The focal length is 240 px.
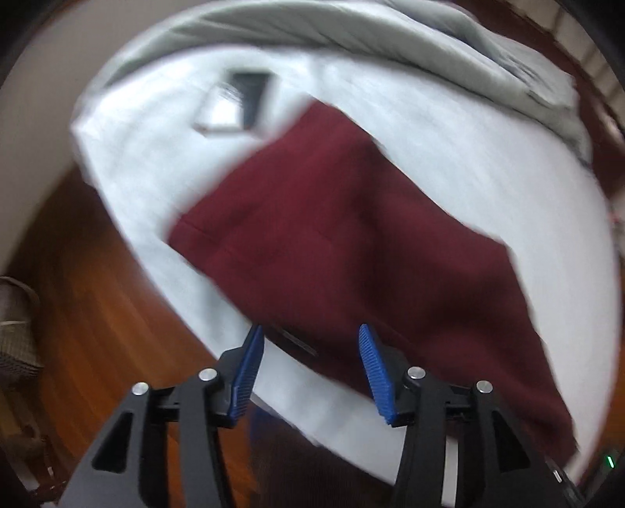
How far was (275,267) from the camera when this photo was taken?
167 millimetres

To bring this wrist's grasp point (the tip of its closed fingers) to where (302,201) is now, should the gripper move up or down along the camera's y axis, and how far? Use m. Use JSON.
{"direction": "up", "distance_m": 0.087}

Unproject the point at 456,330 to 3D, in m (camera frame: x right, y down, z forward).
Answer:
(0.130, 0.057, 0.187)

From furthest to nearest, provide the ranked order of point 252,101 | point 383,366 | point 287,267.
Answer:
1. point 252,101
2. point 287,267
3. point 383,366

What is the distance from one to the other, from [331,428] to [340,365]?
69 mm

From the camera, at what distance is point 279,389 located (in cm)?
18.0

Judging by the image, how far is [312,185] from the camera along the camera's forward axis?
0.616 ft

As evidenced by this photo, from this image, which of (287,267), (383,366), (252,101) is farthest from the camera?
(252,101)

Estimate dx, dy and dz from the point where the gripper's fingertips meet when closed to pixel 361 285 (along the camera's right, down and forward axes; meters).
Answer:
(0.034, -0.022, 0.041)

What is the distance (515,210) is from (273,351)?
41.7 centimetres

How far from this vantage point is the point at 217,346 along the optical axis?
18.6cm

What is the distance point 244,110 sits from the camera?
0.742ft

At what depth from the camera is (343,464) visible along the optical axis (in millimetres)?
174

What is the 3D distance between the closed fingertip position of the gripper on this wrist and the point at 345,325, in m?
0.04

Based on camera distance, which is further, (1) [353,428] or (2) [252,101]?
(2) [252,101]

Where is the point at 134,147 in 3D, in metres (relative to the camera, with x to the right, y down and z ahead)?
(-0.216, -0.144, 0.199)

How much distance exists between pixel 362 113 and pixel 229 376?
327 mm

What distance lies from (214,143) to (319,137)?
0.353 ft

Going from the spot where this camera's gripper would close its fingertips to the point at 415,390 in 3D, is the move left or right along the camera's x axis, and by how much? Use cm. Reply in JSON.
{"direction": "right", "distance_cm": 3.4}

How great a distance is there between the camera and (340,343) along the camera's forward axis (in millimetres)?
160

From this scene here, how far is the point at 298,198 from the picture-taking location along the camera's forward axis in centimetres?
18.5

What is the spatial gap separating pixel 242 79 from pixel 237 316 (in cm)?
30.8

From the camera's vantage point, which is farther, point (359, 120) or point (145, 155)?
point (359, 120)

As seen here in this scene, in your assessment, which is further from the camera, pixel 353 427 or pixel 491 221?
pixel 491 221

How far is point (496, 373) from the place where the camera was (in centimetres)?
17.3

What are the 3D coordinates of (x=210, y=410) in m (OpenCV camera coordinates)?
(-0.033, 0.044, 0.060)

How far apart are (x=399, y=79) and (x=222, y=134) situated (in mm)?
381
